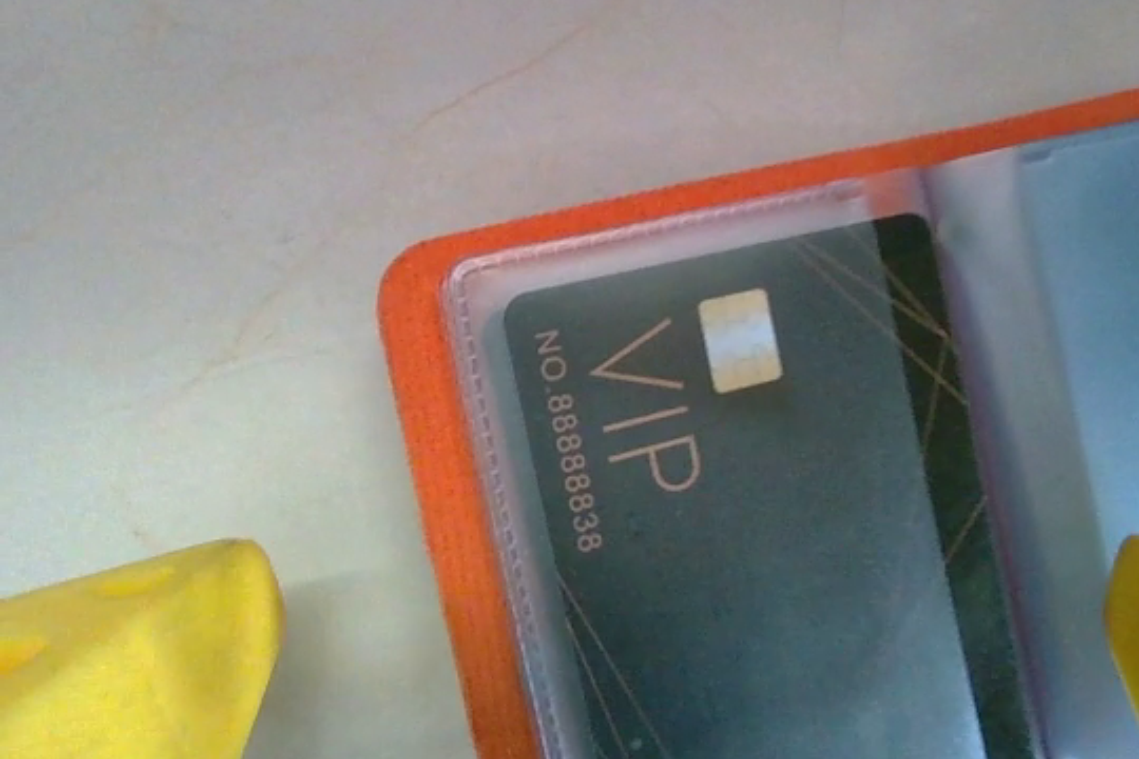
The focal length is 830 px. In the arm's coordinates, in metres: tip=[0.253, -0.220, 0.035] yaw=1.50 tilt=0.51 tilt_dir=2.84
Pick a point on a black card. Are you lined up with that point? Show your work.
Black card: at (747, 426)
Where the gripper would land: (685, 571)
Gap right in the image ≈ 0.008 m
Gap up in the image ≈ 0.018 m
Image right, in the arm's axes = (cos(yaw), sin(yaw)) = (cos(1.50), sin(1.50)) = (0.071, 0.997)
Image up, in the arm's axes = (-sin(yaw), cos(yaw)) = (-0.997, 0.071)
Move = gap right × image right + gap up × image up = 0.008 × (0.071, 0.997) + 0.018 × (-0.997, 0.071) = (-0.017, 0.009) m
New position = tip + move = (0.253, -0.220) + (-0.017, 0.009) = (0.236, -0.211) m
Distance to move = √((-0.017)² + 0.009²) = 0.019 m
Lined up (within 0.02 m)? 0.019 < 0.02, so yes
